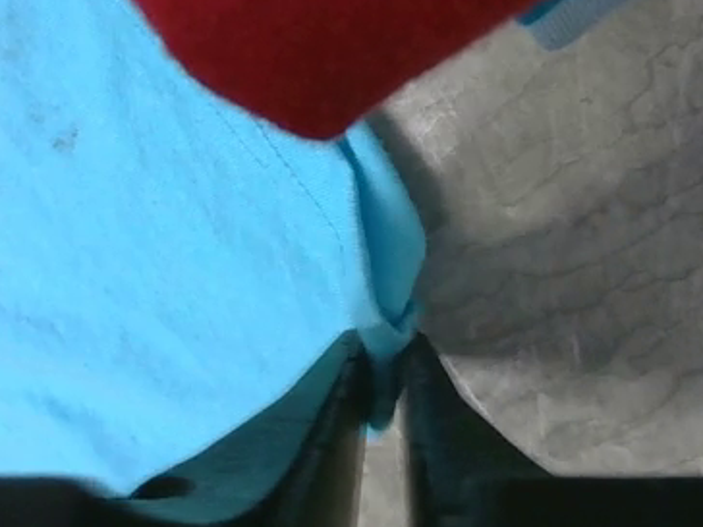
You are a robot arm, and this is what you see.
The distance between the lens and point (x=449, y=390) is 10.9 centimeters.
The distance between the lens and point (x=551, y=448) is 15.4 centimeters.
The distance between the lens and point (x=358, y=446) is 14.6 centimeters.
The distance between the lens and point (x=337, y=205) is 14.3 centimeters.
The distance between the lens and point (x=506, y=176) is 12.9 centimeters.
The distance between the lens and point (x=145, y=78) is 14.8 centimeters.
